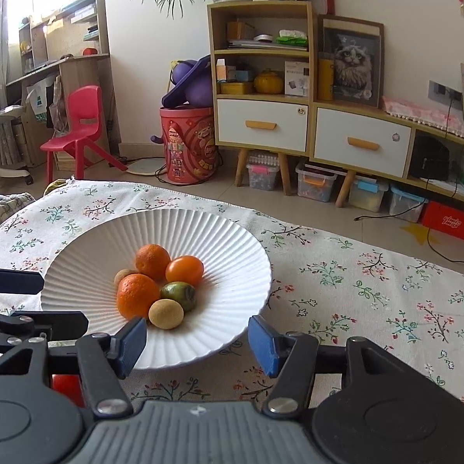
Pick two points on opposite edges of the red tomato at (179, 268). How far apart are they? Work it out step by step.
Physical size: about 3.5 cm
Endpoints: (166, 267), (203, 272)
Size in pixels = sqrt((203 - 166)^2 + (272 - 267)^2) = 37 px
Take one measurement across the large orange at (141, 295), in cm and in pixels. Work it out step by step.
Physical size: about 3.7 cm
Endpoints: (116, 297), (159, 295)
Size in pixels = sqrt((159 - 116)^2 + (297 - 295)^2) = 43 px
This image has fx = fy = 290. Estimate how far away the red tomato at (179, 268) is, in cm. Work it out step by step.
Depth = focal length * physical size / size in pixels = 290 * 3.5 / 37 = 27.4 cm
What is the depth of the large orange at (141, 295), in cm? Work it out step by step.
Depth = focal length * physical size / size in pixels = 290 * 3.7 / 43 = 25.0 cm
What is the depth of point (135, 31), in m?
1.22
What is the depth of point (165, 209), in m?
0.34
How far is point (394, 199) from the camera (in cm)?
95.8
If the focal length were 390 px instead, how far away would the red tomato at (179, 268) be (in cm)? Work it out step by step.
Depth = focal length * physical size / size in pixels = 390 * 3.5 / 37 = 36.9 cm
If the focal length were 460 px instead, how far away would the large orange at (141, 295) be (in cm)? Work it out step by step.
Depth = focal length * physical size / size in pixels = 460 * 3.7 / 43 = 39.6 cm
